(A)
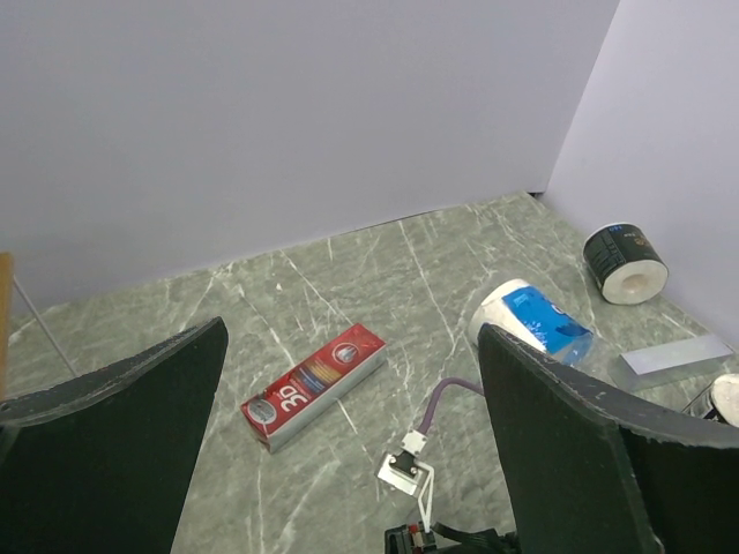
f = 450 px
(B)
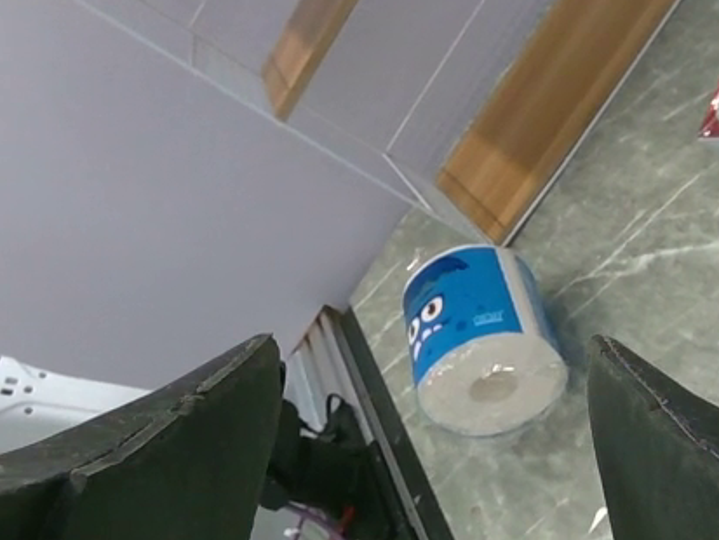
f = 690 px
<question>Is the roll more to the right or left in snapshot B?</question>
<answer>Right.</answer>
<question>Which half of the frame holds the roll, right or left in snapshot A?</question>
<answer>Right.</answer>
